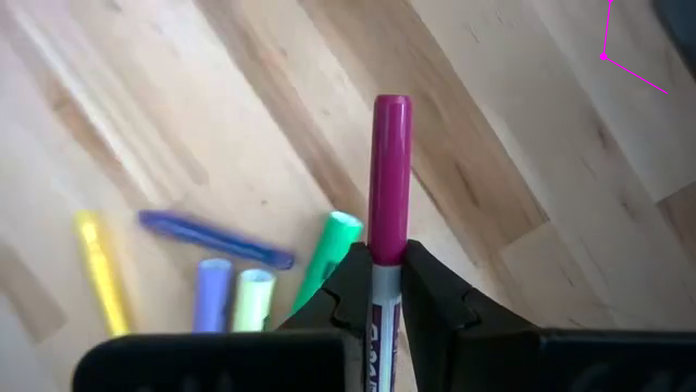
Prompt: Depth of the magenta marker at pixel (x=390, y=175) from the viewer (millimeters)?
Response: Maybe 93 mm.

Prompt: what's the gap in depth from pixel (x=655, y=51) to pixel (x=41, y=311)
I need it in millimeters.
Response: That's about 63 mm.

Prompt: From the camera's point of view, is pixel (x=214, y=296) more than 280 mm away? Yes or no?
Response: no

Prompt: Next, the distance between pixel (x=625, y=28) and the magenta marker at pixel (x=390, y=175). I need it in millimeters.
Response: Estimated: 148 mm.

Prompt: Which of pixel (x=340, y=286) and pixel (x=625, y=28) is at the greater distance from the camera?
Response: Pixel (x=625, y=28) is further.

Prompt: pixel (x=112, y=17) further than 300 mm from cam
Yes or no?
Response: no

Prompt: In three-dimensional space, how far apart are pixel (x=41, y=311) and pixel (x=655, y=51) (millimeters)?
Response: 367 mm or so.

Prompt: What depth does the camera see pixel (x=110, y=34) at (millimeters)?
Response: It's about 187 mm away.

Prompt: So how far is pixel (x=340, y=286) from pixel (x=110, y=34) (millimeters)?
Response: Just about 201 mm.

